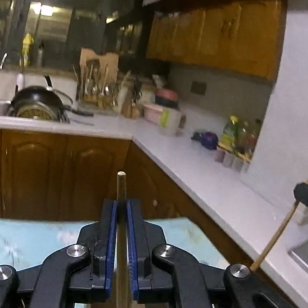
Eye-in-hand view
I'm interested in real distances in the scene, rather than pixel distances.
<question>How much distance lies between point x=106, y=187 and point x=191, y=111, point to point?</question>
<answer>about 2.8 feet</answer>
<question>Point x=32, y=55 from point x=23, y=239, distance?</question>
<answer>about 4.7 feet</answer>
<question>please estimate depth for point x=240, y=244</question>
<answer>about 2.0 feet</answer>
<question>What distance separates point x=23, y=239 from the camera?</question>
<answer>about 1.5 feet</answer>
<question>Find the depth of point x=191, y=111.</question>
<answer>about 5.8 feet</answer>
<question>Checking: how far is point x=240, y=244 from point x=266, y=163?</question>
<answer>about 1.4 feet</answer>
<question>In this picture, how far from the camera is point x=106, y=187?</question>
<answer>about 4.6 feet</answer>
